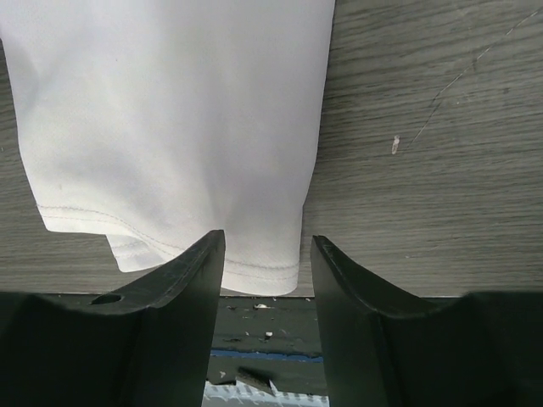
**Question:** Would the t-shirt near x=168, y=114 remain out ahead of the end effector after it moves 0.8 inches forward? Yes or no?
**Answer:** yes

**Question:** Do I correct left or right to get aligned with the t-shirt?
**Answer:** With respect to the fingers, the t-shirt is located on the left.

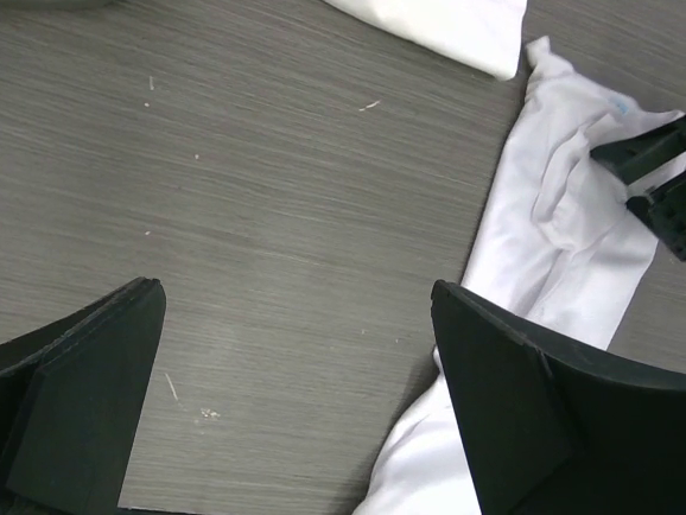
**Question:** Would the white cloth near x=560, y=256 remain out ahead of the end effector after it moves 19 inches forward? Yes or no?
**Answer:** no

**Question:** Do I correct left or right to get aligned with the white cloth near x=560, y=256?
**Answer:** With respect to the fingers, the white cloth near x=560, y=256 is located on the right.

